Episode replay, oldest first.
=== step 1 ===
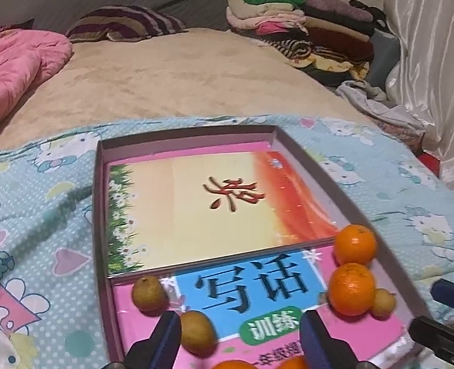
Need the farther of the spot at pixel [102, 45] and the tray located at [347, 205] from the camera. the spot at pixel [102, 45]
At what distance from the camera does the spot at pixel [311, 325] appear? ~3.6 inches
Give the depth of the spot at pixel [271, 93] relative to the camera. ~22.8 inches
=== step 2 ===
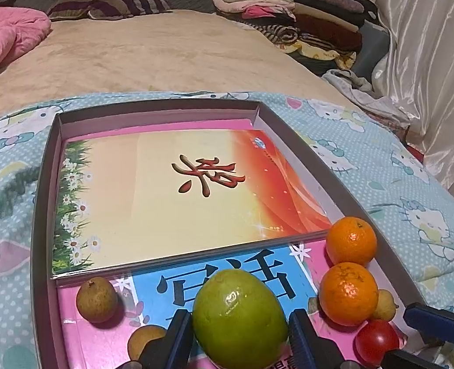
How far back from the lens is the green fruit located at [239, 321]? ~3.8 inches
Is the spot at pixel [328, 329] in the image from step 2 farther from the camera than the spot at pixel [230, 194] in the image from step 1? no
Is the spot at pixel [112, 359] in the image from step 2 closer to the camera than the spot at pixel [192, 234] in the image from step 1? yes
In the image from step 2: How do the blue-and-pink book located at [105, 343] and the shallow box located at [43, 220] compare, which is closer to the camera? the blue-and-pink book
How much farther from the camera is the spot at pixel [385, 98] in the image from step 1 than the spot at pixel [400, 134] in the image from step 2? 7.2 inches
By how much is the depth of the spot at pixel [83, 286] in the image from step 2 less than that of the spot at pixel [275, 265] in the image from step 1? 3.6 inches
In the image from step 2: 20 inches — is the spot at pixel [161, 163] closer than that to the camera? yes
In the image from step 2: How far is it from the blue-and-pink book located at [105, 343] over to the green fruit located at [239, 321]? ~3.1 inches
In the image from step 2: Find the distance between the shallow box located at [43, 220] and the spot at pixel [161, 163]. ~4.1 inches
